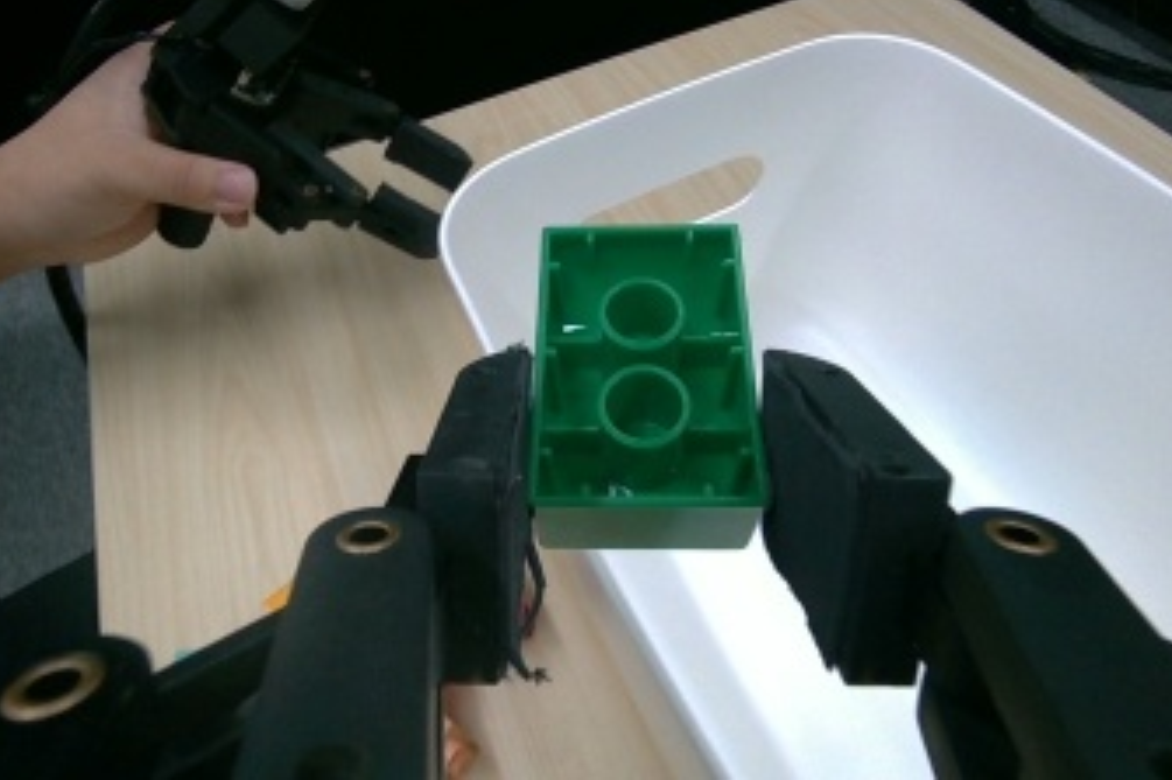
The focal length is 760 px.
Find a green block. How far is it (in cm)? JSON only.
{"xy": [645, 376], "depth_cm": 9.7}
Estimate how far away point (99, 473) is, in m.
0.354
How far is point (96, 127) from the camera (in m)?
0.302
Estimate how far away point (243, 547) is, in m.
0.326
